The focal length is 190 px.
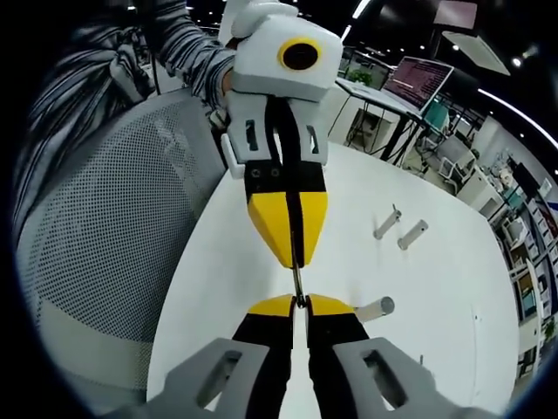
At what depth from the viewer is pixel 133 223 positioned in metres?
0.158

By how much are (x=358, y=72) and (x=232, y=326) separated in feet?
10.372

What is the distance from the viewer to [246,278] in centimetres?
20.4

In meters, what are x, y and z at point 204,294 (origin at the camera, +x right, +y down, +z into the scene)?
(-0.096, 0.091, 0.178)

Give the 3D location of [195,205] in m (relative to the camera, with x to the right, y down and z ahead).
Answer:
(-0.149, -0.013, 0.266)

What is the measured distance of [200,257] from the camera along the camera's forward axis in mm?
205

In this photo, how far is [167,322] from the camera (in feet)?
0.470

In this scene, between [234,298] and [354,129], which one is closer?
[234,298]

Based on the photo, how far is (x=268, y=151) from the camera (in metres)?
0.112

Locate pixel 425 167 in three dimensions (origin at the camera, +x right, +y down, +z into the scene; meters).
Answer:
(1.902, -0.654, 2.018)

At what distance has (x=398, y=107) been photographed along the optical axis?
0.418m

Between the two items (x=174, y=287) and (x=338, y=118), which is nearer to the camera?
(x=174, y=287)

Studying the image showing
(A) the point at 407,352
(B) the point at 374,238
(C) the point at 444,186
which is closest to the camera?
(A) the point at 407,352

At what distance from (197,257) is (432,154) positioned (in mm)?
2814

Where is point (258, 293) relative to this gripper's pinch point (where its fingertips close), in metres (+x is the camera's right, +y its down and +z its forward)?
(-0.040, 0.029, 0.069)

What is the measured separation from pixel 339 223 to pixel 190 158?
25.8 centimetres

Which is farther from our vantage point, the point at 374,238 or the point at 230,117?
the point at 374,238

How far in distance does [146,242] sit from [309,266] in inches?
8.42

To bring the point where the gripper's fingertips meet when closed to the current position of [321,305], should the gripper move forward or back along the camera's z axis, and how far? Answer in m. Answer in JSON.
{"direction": "back", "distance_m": 0.033}

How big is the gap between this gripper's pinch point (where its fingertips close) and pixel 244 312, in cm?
8.7

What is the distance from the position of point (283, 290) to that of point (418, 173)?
2688 mm

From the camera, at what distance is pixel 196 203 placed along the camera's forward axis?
26.7 cm

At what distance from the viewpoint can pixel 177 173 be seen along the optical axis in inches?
8.82

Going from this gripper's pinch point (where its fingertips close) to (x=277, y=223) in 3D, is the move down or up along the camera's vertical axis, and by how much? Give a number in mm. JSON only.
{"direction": "up", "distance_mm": 56}

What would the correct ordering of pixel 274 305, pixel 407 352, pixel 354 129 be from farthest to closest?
pixel 354 129 > pixel 407 352 > pixel 274 305

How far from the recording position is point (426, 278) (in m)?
0.253

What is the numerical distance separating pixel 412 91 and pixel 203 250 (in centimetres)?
76.0
